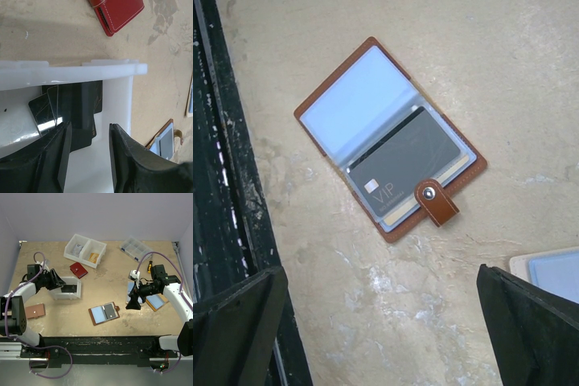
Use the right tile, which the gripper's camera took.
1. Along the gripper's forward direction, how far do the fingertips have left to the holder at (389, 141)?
15.5 centimeters along the approach axis.
